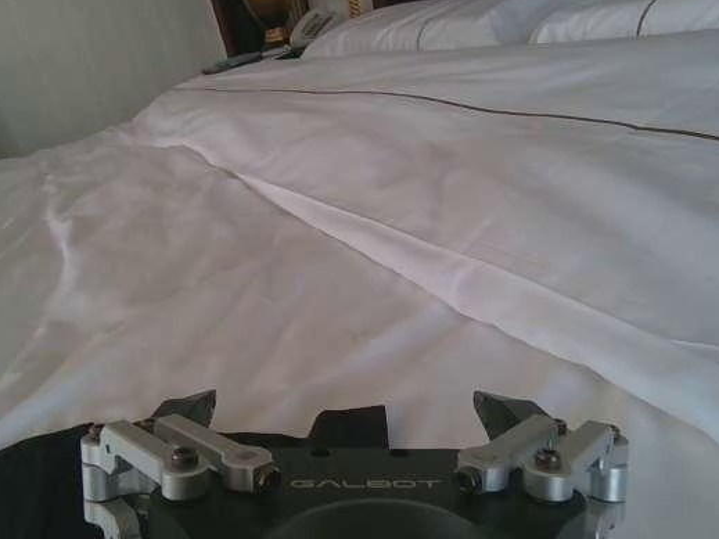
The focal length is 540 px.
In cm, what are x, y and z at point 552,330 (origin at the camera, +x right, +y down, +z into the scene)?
(10.0, 3.2, 28.9)

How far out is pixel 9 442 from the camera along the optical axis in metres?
0.329

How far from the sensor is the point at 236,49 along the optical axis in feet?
10.784

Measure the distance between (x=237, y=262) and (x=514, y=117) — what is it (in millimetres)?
274

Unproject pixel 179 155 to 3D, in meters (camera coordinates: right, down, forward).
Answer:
(-0.276, -0.174, 0.818)

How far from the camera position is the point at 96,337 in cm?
42.5

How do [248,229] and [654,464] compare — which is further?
[248,229]

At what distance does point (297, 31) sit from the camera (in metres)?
2.051

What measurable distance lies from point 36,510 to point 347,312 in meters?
0.212

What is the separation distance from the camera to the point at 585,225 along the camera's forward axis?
0.324 metres

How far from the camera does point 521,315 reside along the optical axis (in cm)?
30.6

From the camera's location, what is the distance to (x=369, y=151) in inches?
21.03

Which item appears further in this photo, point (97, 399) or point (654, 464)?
point (97, 399)

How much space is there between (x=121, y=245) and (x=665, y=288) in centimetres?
50.0

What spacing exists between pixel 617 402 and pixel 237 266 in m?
0.303

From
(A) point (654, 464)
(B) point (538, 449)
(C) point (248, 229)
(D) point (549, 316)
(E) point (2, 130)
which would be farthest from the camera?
(E) point (2, 130)

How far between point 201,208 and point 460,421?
16.77 inches

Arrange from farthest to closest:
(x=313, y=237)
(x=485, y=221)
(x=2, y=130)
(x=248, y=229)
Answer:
(x=2, y=130), (x=248, y=229), (x=313, y=237), (x=485, y=221)

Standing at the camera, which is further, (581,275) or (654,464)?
(581,275)

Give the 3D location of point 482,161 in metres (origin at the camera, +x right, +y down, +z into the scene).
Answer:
(0.096, -0.085, 0.434)

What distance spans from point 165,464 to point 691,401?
216 mm

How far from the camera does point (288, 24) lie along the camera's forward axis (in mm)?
2260

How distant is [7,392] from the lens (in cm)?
38.0
